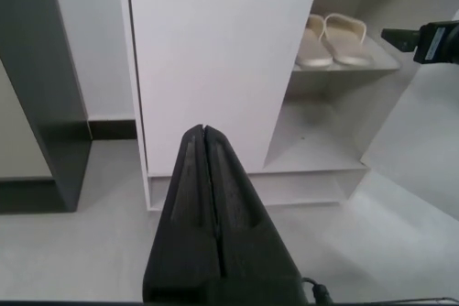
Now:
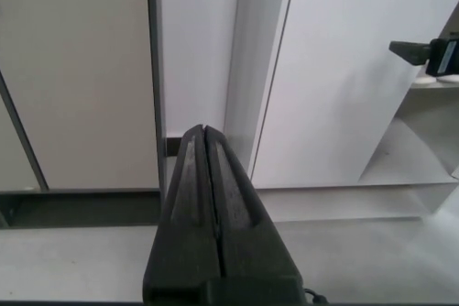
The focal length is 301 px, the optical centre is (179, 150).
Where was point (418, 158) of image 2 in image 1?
[333, 142]
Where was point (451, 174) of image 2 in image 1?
[359, 160]
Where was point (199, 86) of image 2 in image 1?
[111, 68]
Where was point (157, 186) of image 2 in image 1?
[49, 174]
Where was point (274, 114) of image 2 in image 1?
[151, 99]
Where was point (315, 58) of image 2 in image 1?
[177, 38]
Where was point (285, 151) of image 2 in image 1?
[175, 138]
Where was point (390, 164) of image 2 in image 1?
[303, 149]
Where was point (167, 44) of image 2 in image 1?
[68, 22]
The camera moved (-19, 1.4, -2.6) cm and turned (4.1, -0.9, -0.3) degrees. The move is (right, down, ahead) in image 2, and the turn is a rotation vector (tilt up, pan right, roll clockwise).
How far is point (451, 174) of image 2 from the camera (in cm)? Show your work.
Match in image 1: (359, 160)
Lens distortion: small
Corrected for the turn = (359, 160) rotated by (-4.1, 0.9, 0.3) degrees = (366, 183)
Disparity in x = 366 - 451 = -85 px
Pixels from centre = 366 - 179 = 187 px
Depth = (focal length × move right - pixels from centre × move ahead) / disparity = (301 × (-19) - 187 × (-2.6)) / (-85) = (-5719 - (-486.2)) / (-85) = -5232.8 / (-85) = 61.6 cm
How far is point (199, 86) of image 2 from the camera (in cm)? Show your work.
Match in image 1: (111, 68)
Lens distortion: small
Corrected for the turn = (111, 68) rotated by (-4.1, 0.9, 0.3) degrees = (117, 91)
Disparity in x = 117 - 199 = -82 px
Pixels from centre = 117 - 179 = -62 px
Depth = (focal length × move right - pixels from centre × move ahead) / disparity = (301 × (-19) - (-62) × (-2.6)) / (-82) = (-5719 - 161.2) / (-82) = -5880.2 / (-82) = 71.7 cm
